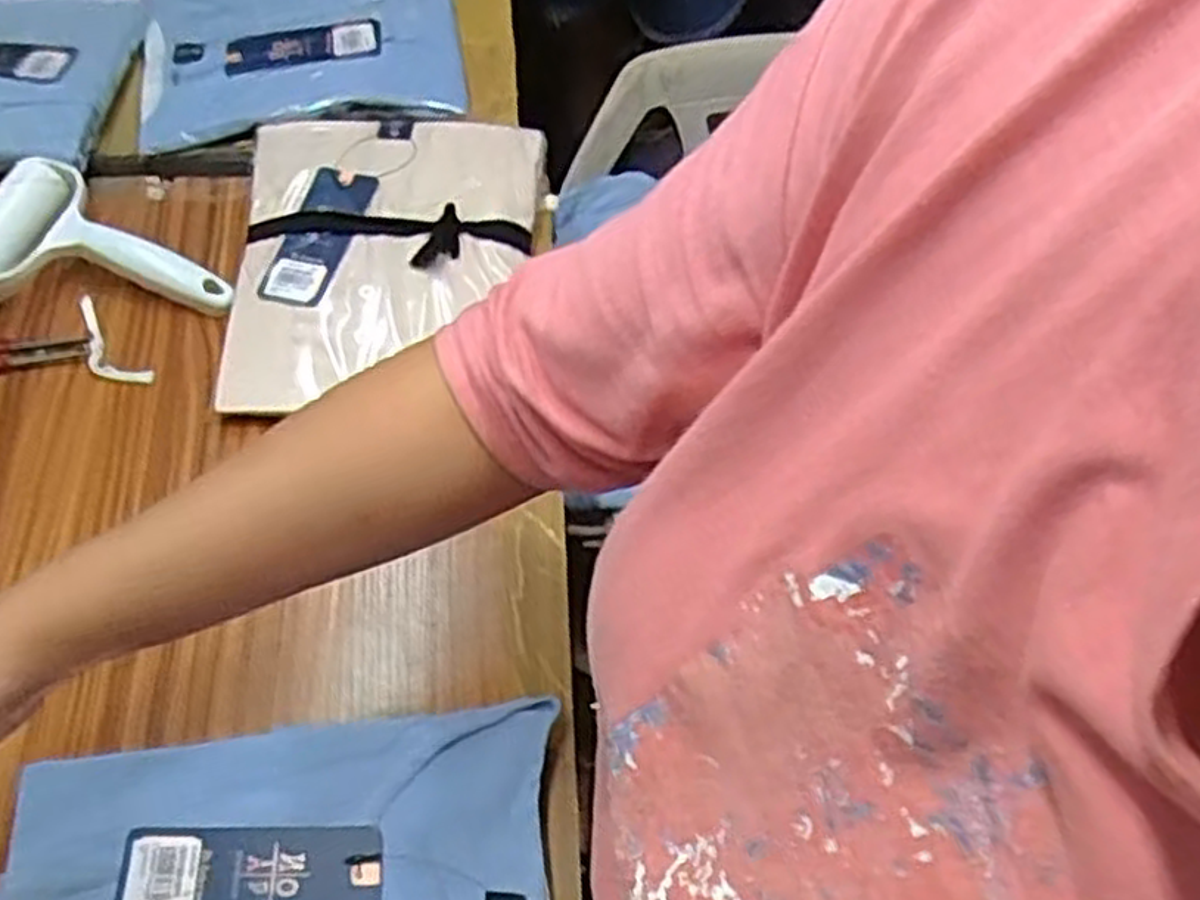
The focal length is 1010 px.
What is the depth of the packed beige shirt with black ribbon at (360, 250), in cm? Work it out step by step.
Edges: (241, 252), (533, 252)
True size ≈ 20.1 cm
Size in pixels = 533 - 241 = 292 px
Distance from the camera = focal length * true size / size in pixels = 1010 * 20.1 / 292 = 69.5 cm
